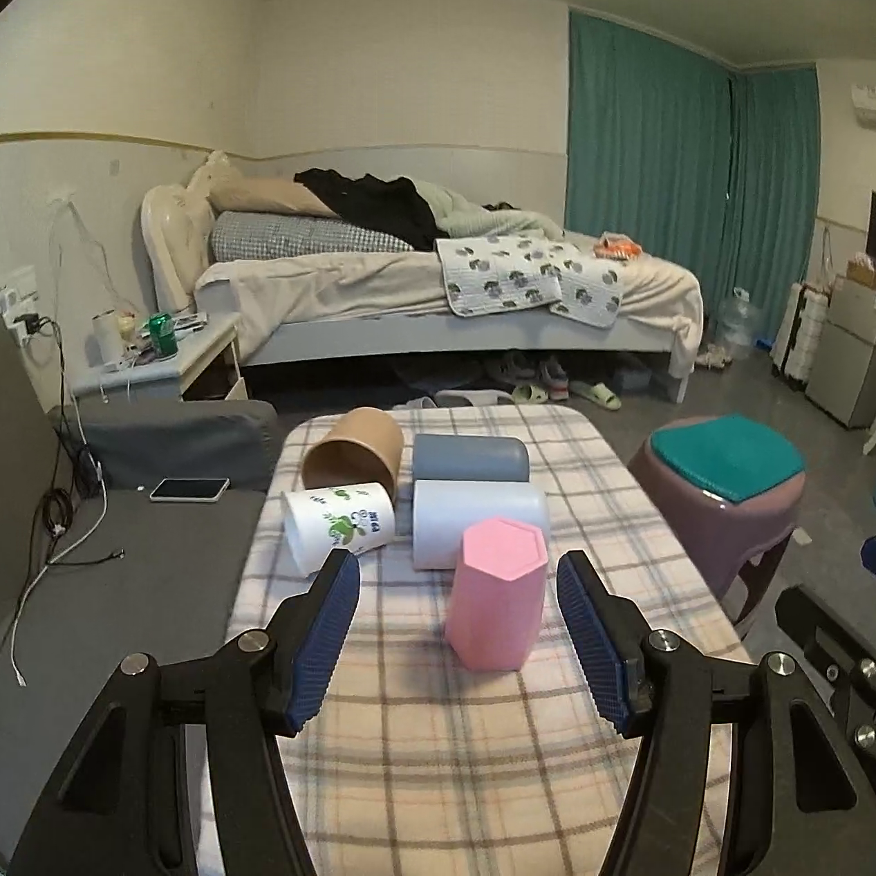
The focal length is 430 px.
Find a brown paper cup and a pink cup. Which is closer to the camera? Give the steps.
Brown paper cup: pixel (347, 459), depth ≈ 38.9 cm
Pink cup: pixel (493, 624), depth ≈ 23.5 cm
Depths: 23.5 < 38.9
Closer: pink cup
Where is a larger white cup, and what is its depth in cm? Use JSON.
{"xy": [355, 518], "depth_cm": 31.8}
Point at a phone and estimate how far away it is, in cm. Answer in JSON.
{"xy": [170, 490], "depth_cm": 69.4}
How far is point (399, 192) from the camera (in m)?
1.452
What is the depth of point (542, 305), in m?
1.419
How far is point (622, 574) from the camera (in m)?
0.334
